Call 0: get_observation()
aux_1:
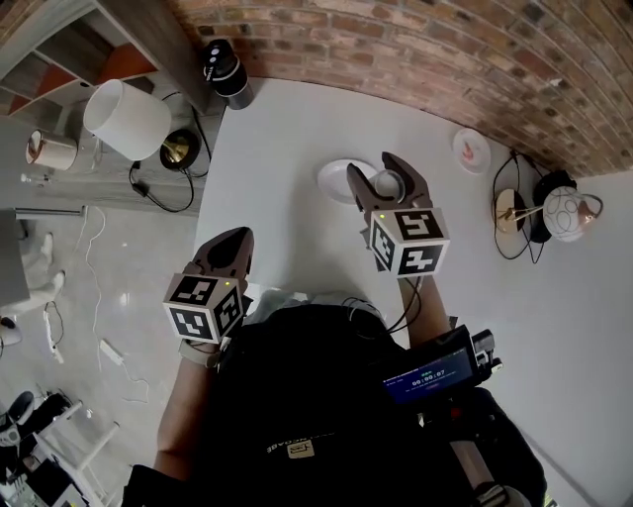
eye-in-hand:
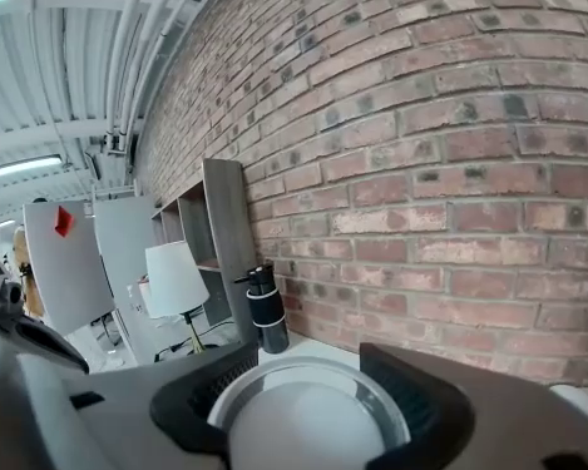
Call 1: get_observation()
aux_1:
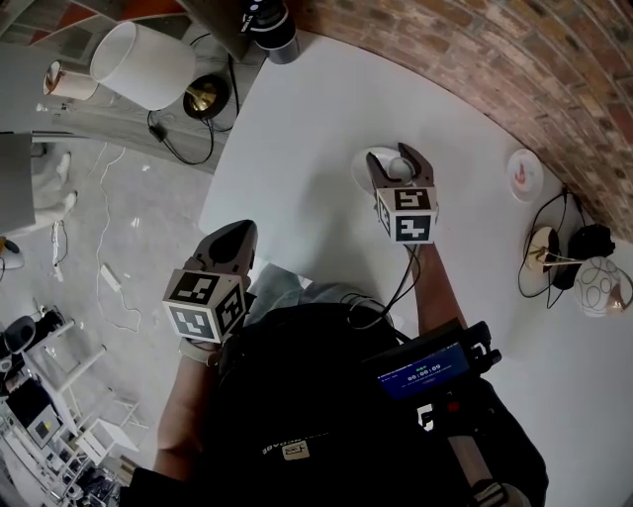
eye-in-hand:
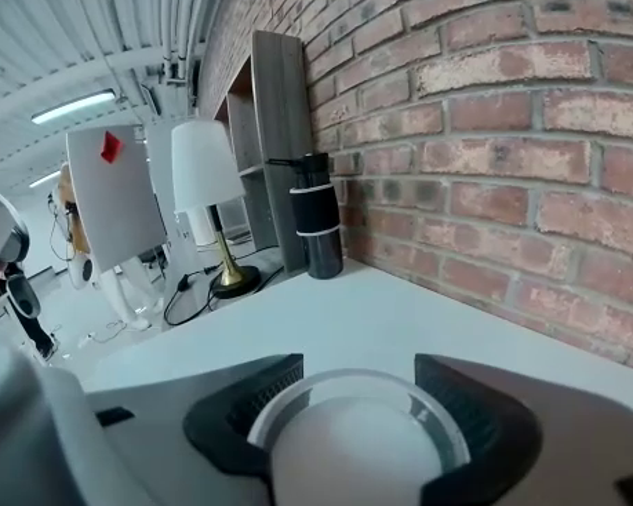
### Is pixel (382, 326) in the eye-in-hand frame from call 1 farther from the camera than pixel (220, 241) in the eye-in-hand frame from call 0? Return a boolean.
false

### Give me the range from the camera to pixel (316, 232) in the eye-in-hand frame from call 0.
around 45.6 centimetres

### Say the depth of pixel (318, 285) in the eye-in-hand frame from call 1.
around 42.5 centimetres

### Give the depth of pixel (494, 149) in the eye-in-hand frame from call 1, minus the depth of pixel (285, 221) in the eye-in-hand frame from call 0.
-34.0 centimetres

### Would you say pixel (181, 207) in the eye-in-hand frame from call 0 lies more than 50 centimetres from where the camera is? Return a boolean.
true

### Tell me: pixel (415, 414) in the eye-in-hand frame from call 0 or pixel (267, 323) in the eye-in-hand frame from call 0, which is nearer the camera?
pixel (415, 414) in the eye-in-hand frame from call 0

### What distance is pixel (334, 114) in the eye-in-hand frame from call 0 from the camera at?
around 37.2 centimetres

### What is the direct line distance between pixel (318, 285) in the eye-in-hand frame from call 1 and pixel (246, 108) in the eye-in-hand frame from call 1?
around 62.0 centimetres

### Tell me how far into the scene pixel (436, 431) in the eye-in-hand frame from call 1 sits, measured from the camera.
around 5.2 centimetres

